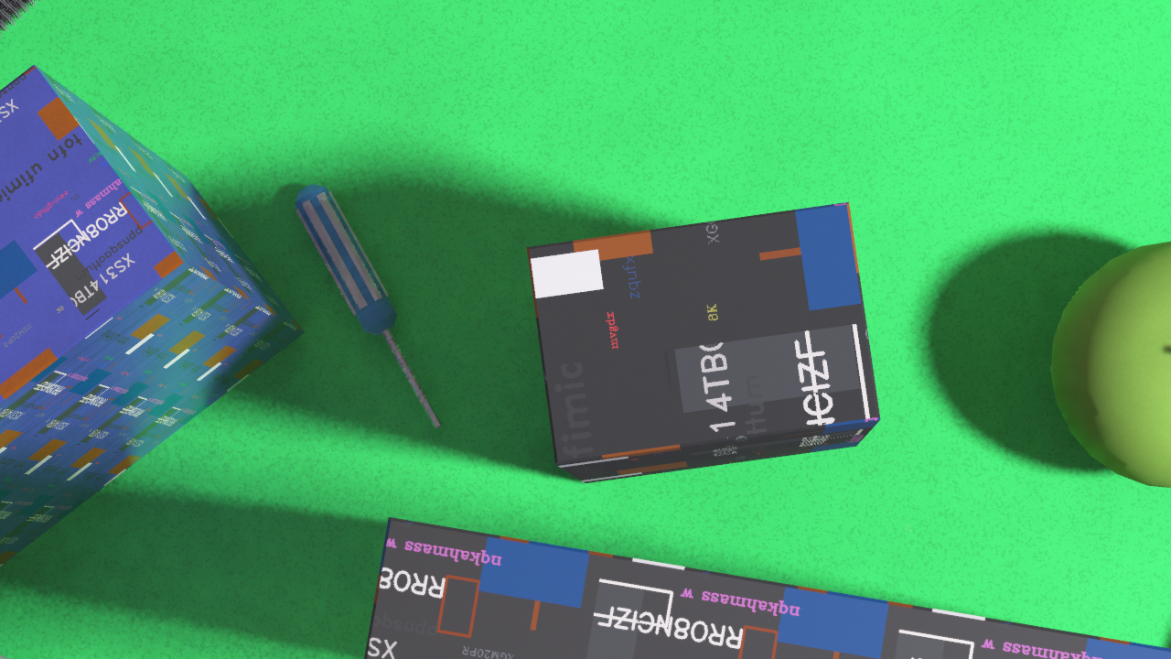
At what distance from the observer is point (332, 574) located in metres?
0.973

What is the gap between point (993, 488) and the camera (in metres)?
0.963

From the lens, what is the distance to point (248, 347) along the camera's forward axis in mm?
934

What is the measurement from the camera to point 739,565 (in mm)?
966

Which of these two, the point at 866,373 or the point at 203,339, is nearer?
the point at 866,373

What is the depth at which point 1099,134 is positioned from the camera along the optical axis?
0.972 meters

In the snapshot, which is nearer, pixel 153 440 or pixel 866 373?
pixel 866 373

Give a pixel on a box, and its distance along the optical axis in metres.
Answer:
(704,343), 0.810 metres

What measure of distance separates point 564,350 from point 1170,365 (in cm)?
20.8

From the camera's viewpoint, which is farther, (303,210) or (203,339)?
(303,210)

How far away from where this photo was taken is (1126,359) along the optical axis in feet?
2.933

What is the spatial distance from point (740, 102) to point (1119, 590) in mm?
214

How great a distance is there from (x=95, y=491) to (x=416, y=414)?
0.116 meters

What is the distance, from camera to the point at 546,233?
0.980 meters

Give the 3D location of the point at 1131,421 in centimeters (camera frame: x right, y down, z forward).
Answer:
(17.6, 3.0, 89.7)

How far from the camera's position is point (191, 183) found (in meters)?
0.985

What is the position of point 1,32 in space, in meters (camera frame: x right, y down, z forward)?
(-0.209, -0.106, 0.997)

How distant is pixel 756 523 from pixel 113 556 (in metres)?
0.226
